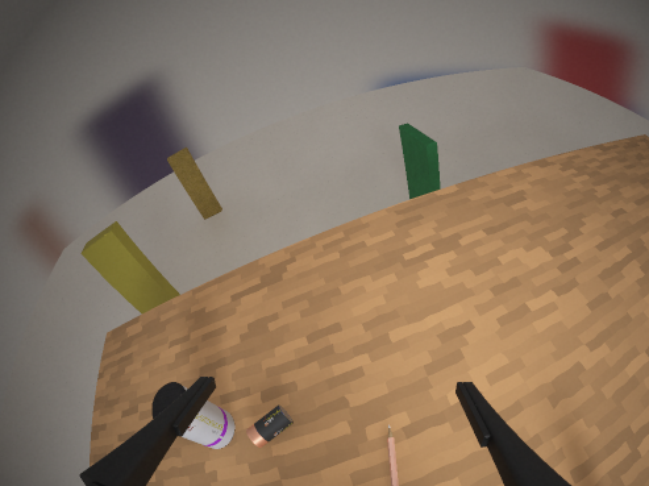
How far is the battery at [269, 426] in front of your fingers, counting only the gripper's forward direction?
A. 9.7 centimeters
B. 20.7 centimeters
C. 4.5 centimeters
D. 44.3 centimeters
B

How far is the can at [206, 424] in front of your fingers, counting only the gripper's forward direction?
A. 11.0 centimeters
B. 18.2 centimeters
B

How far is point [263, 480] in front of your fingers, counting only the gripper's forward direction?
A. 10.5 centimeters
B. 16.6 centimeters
B

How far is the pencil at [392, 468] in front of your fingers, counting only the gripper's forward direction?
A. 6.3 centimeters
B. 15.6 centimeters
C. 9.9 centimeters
B

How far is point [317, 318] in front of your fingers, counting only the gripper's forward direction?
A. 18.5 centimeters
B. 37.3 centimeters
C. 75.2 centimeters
B

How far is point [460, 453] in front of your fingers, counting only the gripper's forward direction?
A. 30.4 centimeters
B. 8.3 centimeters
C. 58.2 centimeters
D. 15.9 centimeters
D

